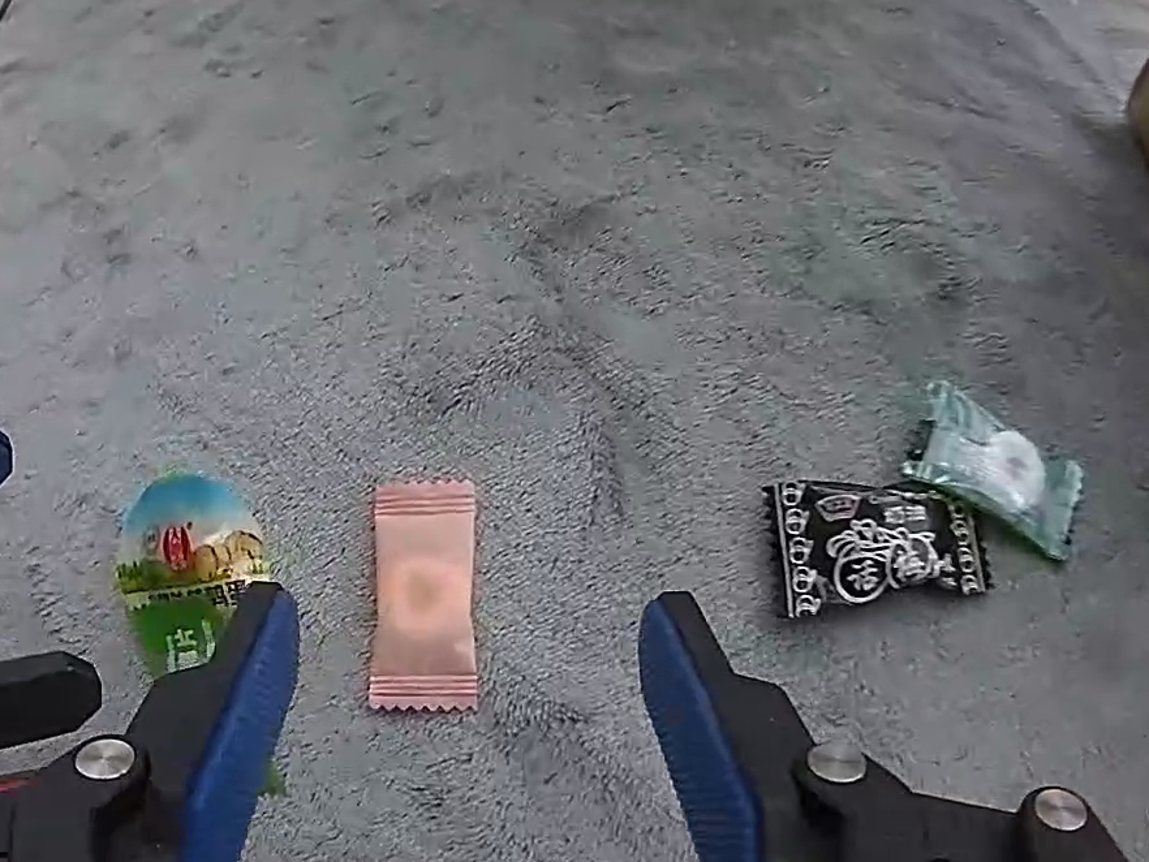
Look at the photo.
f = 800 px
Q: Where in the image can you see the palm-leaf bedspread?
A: This image doesn't seem to have a palm-leaf bedspread in it.
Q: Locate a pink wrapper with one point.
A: x=425, y=599
